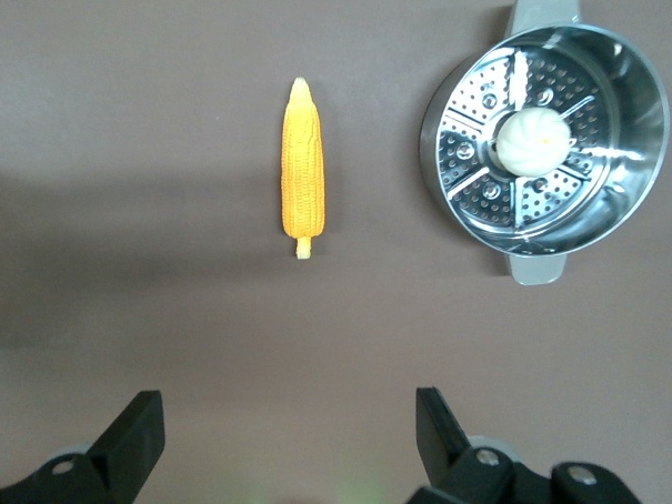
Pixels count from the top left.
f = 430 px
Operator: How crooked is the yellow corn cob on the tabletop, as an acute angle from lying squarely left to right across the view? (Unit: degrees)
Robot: ~89°
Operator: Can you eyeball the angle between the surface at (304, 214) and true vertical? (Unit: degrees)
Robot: ~85°
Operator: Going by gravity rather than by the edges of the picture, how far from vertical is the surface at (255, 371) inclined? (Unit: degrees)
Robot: ~90°
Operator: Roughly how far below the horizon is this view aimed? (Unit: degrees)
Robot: ~73°
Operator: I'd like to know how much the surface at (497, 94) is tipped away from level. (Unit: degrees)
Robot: ~1°
